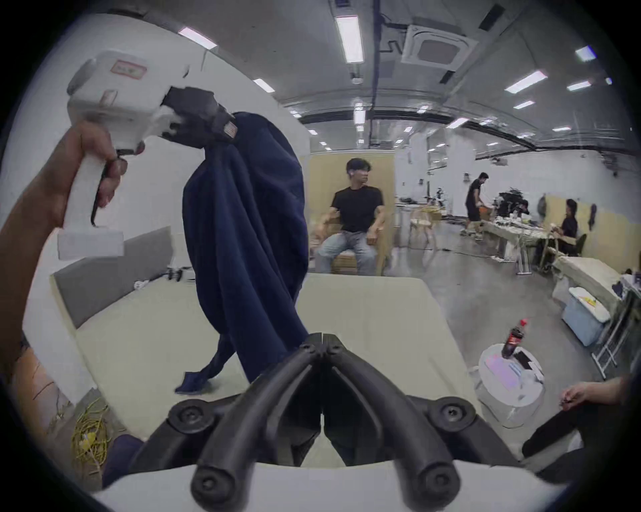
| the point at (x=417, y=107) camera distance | 15 feet |
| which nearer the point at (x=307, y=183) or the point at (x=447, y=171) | the point at (x=307, y=183) |
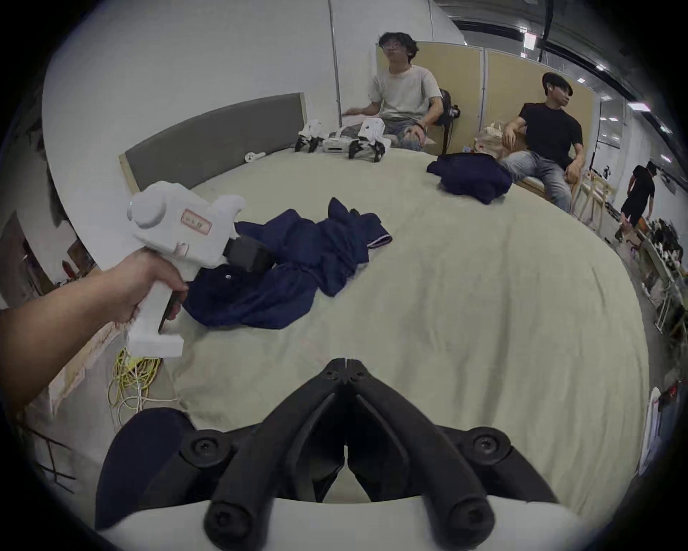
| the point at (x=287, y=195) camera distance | 2 feet |
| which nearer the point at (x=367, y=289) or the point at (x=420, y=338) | the point at (x=420, y=338) |
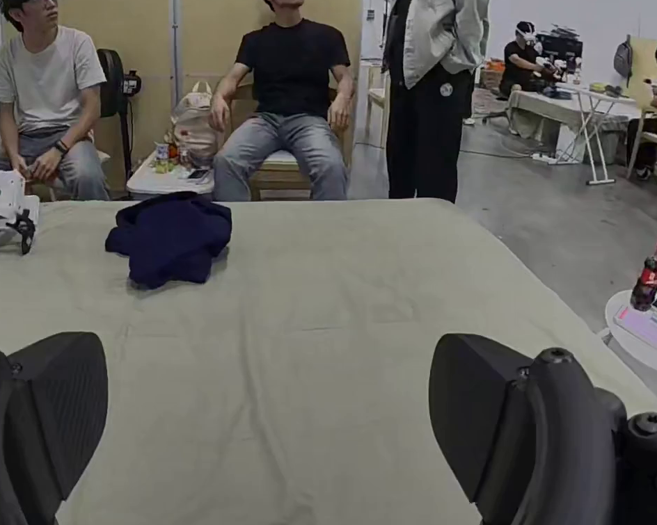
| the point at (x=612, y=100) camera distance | 8 feet |
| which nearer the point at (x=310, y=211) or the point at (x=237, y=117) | the point at (x=310, y=211) |
